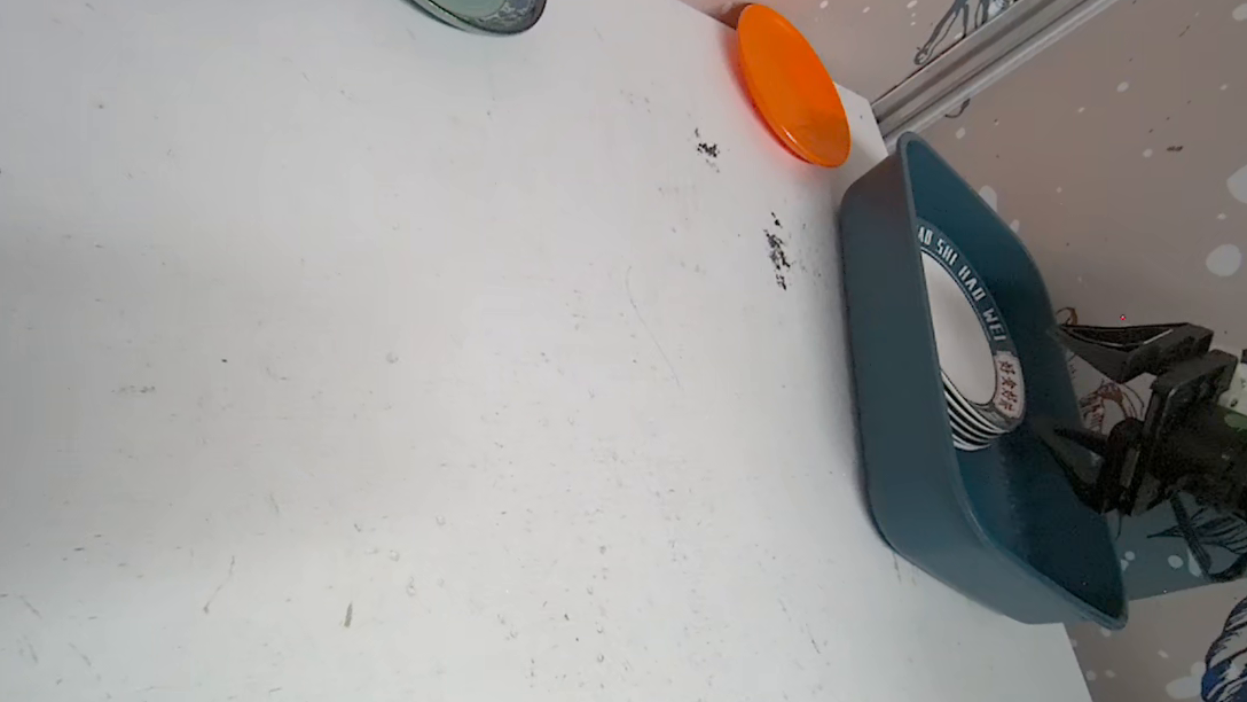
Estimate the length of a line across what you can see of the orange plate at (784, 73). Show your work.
Actual size ≈ 15.1 cm
Opposite edges: (742, 8), (837, 165)
Size in pixels = √((837 − 742)² + (165 − 8)²) = 184 px
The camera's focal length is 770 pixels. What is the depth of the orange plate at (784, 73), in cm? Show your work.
Distance from the camera = focal length × actual size / size in pixels = 770 × 15.1 / 184 = 63.2 cm
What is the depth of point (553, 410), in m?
0.390
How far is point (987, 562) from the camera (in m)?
0.496
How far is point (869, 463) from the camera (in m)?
0.544
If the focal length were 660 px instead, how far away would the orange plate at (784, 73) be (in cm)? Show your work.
Distance from the camera = focal length × actual size / size in pixels = 660 × 15.1 / 184 = 54.2 cm
